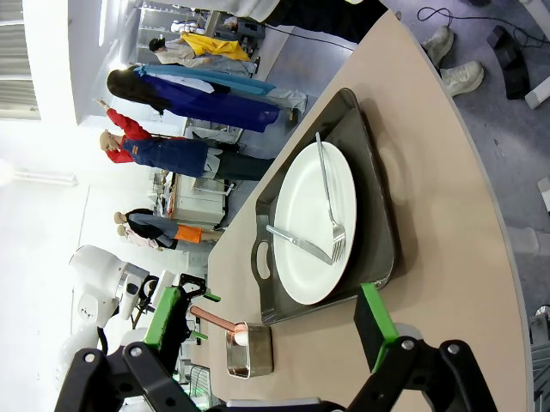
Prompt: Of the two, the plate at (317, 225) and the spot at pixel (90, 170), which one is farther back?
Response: The spot at pixel (90, 170)

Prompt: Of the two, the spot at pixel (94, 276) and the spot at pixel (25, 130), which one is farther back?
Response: The spot at pixel (25, 130)

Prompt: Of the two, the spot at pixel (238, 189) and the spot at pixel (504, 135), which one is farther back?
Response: The spot at pixel (238, 189)

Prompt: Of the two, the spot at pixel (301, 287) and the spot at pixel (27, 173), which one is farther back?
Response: The spot at pixel (27, 173)

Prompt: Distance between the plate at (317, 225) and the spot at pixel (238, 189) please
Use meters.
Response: 4.02 metres

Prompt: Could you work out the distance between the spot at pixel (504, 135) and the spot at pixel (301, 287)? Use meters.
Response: 0.99 metres

